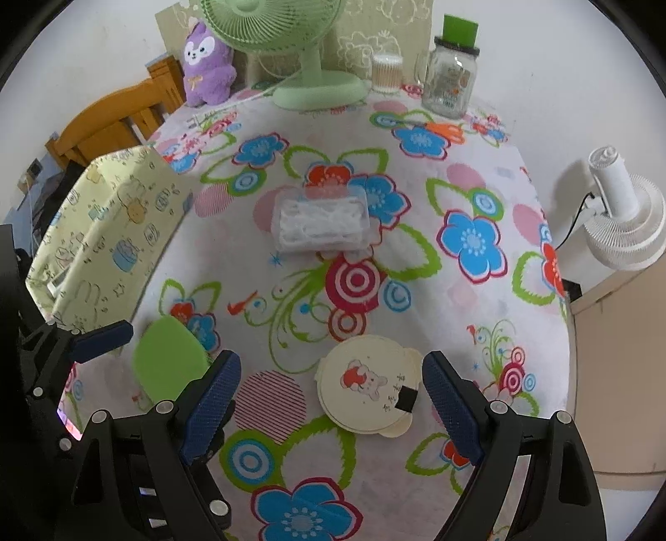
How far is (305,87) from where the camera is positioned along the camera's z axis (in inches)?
13.81

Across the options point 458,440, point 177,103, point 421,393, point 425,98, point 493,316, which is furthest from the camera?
point 177,103

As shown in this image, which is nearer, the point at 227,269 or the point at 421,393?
the point at 421,393

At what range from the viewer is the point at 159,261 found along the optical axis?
24.2cm

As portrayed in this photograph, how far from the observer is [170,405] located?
68 mm

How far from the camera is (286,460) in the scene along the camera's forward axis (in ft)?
0.525

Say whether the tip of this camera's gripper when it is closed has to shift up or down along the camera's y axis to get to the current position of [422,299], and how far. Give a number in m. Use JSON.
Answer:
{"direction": "up", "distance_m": 0.024}

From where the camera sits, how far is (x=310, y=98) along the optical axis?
13.42 inches

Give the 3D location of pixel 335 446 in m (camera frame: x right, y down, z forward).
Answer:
(0.003, 0.120, 0.164)

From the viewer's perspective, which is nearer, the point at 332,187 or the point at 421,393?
the point at 421,393

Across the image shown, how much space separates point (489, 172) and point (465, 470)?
1.121 feet

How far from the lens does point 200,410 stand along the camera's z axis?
71mm

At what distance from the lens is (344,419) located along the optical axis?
16.5cm

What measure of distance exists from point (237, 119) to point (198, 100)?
17.4 centimetres

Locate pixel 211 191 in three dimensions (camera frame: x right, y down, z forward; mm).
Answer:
(-148, -115, 278)

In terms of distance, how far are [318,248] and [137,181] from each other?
0.190m

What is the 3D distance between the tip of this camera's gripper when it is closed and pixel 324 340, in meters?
0.070

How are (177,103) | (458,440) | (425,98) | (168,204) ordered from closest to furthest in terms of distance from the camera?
(458,440) < (168,204) < (425,98) < (177,103)

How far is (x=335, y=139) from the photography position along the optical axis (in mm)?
305

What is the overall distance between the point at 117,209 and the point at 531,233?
1.423 ft

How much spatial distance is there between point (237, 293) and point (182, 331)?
0.202ft

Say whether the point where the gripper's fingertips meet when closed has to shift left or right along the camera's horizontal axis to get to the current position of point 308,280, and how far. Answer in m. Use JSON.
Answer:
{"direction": "left", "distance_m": 0.020}

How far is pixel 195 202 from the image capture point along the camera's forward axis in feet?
0.895

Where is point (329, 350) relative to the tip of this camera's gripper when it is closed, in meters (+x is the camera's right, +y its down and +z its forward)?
(-0.002, 0.014, 0.066)

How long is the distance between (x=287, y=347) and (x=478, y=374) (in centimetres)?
15.9

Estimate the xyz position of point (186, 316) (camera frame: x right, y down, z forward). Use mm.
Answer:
(-136, 30, 213)

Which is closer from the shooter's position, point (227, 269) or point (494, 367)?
point (494, 367)
